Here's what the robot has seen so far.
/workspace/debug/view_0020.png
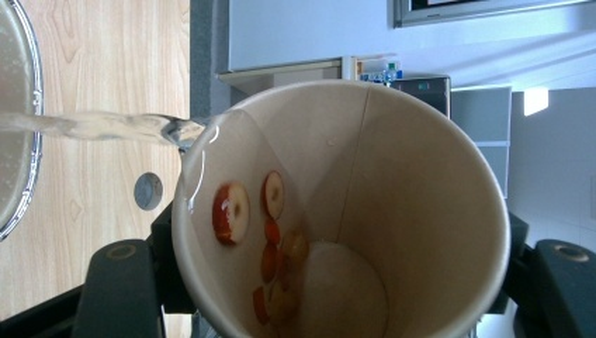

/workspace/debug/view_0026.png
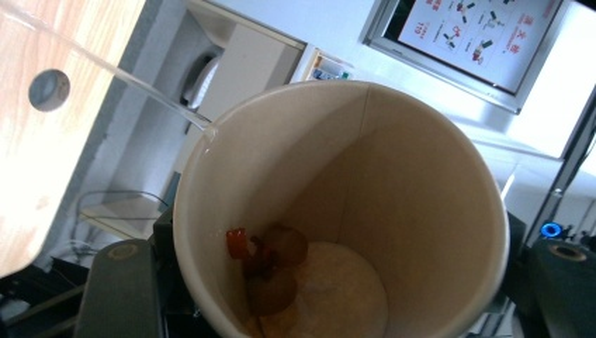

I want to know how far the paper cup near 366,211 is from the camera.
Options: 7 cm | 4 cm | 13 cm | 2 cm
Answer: 13 cm
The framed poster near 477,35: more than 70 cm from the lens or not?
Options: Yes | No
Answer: Yes
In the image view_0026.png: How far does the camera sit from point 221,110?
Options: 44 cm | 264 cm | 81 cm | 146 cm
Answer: 146 cm
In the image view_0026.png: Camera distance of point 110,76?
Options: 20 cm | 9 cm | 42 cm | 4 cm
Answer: 42 cm
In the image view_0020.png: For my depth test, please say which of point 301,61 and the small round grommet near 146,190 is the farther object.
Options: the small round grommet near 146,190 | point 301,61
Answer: point 301,61
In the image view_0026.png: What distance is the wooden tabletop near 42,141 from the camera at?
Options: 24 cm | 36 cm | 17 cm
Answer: 36 cm
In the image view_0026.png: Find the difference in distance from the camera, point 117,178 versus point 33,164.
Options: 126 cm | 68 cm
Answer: 126 cm
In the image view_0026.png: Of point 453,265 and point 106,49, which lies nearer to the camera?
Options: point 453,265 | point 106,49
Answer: point 453,265
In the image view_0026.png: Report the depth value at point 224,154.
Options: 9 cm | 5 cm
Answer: 9 cm
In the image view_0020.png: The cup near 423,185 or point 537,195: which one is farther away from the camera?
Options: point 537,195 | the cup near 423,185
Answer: point 537,195
